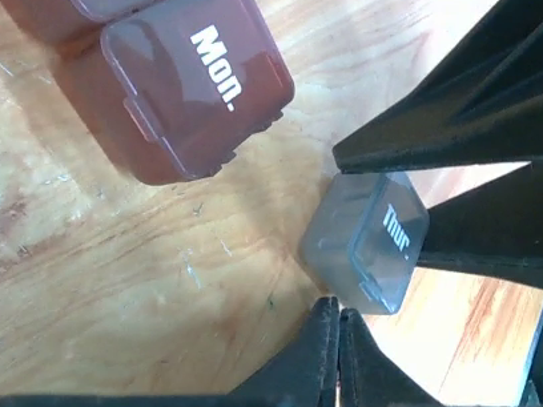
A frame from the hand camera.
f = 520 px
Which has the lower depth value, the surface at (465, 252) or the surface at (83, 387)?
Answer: the surface at (83, 387)
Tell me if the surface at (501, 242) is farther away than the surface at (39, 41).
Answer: yes
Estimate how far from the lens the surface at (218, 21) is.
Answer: about 10.2 cm
